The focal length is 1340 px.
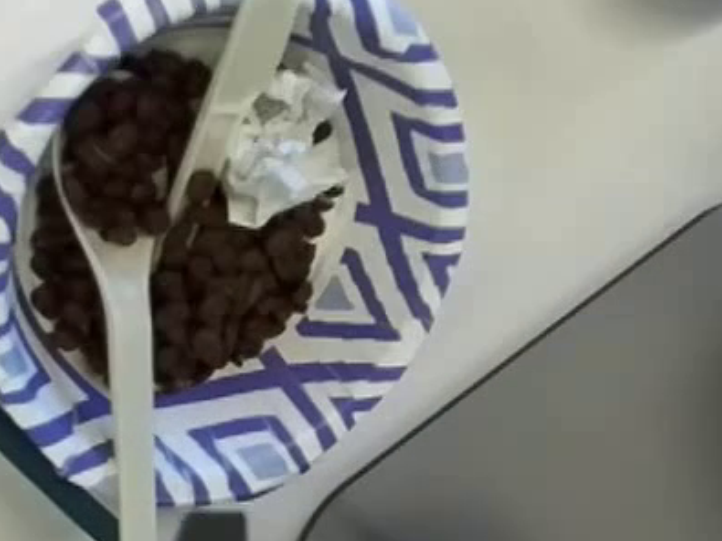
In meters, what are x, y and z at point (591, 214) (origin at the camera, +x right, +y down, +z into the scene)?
(0.081, -0.019, 0.476)

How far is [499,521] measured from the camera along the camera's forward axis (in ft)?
1.398

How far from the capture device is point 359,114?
1.257 feet

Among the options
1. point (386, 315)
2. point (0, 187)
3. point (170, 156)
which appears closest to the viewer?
point (0, 187)

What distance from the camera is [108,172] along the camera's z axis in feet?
1.126

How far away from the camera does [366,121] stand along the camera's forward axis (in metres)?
0.384

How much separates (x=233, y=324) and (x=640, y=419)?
0.144 meters

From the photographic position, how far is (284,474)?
1.272 ft

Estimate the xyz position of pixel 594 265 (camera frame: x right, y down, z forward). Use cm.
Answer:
(8.5, -0.1, 48.9)

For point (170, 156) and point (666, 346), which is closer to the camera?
point (170, 156)

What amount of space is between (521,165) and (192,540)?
0.319 m

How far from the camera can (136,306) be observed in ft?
1.151

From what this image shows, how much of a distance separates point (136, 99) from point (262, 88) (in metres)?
0.032

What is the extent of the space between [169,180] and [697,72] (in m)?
0.209

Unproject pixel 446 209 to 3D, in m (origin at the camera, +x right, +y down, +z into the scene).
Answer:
(0.024, -0.017, 0.387)

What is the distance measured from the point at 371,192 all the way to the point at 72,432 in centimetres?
11.4

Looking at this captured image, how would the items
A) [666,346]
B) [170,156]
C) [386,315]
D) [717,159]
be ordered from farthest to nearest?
[717,159], [666,346], [386,315], [170,156]

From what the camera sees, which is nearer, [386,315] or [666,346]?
[386,315]

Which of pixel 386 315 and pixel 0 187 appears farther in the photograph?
pixel 386 315

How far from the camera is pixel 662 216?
0.499 meters

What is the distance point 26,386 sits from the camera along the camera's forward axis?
0.331m

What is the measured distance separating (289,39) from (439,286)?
0.275 ft

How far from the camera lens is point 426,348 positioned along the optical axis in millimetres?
457
